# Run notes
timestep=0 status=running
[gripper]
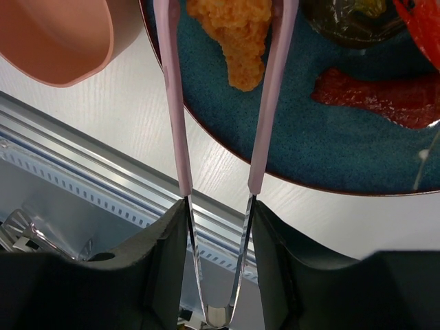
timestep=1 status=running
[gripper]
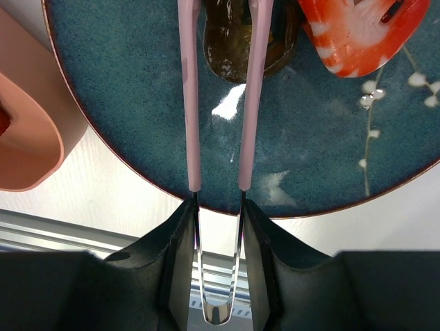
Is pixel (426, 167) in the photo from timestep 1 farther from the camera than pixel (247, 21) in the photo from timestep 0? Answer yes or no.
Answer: yes
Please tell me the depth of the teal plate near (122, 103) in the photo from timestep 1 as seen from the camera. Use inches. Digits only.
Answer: 6
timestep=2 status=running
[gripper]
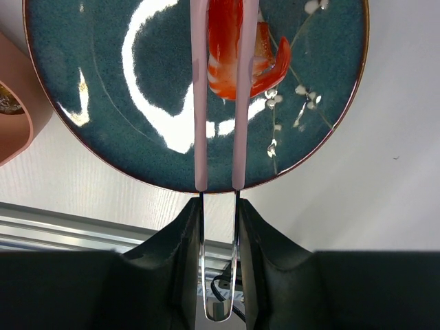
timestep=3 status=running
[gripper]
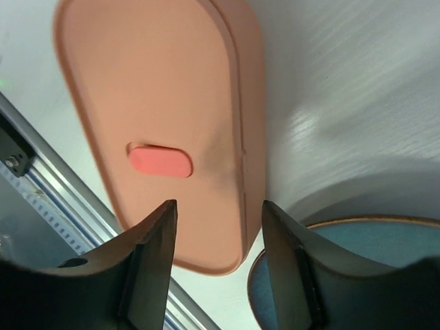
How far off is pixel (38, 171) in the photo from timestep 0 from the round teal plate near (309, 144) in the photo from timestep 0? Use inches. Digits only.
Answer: 15
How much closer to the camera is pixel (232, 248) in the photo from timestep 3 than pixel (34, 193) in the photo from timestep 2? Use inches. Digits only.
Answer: 4
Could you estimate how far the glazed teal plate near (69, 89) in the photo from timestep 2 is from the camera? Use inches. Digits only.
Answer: 7
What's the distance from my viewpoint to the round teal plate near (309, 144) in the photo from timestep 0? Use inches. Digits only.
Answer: 7
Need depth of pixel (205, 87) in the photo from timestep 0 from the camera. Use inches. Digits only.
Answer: 6
